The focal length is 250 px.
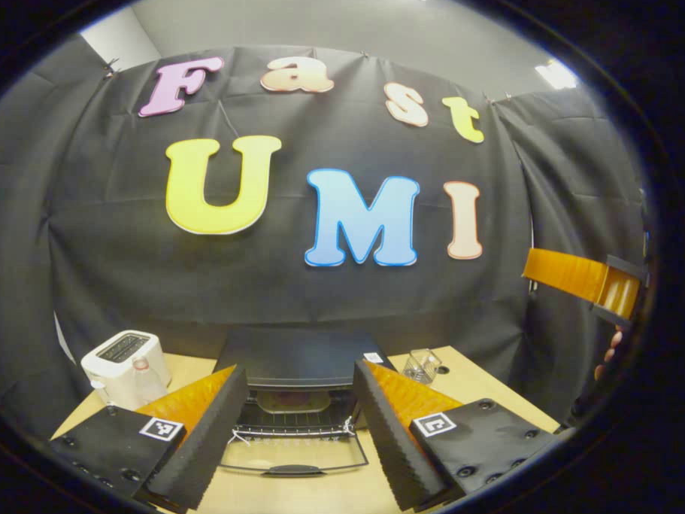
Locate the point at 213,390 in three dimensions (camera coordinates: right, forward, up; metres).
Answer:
(-0.064, 0.096, -0.082)

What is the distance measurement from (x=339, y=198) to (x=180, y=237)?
1.551 feet

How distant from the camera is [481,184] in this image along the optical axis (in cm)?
83.2

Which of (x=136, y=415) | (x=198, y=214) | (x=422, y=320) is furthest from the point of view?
(x=422, y=320)

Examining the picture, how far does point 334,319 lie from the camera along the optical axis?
718 millimetres

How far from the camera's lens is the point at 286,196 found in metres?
0.639

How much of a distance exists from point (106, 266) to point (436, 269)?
1.094m

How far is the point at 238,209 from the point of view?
59.5 centimetres

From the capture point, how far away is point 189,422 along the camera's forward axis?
2.37 inches

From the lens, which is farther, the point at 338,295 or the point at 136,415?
the point at 338,295

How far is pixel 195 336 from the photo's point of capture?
601mm

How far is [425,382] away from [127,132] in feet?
4.301

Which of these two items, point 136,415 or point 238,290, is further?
point 238,290

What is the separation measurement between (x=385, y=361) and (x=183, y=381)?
1.780 feet

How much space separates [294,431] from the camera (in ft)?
1.194

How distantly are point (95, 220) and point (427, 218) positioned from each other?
108.7 cm

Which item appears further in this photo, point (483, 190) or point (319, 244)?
point (483, 190)

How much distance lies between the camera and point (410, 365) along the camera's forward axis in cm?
60.9

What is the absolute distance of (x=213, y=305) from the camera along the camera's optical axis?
0.607m

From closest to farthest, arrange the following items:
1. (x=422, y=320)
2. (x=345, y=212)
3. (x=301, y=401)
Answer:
(x=301, y=401) → (x=345, y=212) → (x=422, y=320)

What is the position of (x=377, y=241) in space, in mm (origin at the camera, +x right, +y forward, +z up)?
(108, 735, 52)

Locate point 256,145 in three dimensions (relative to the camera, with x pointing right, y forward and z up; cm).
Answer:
(-23.2, 59.5, 37.1)

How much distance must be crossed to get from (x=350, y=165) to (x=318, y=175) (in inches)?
4.42
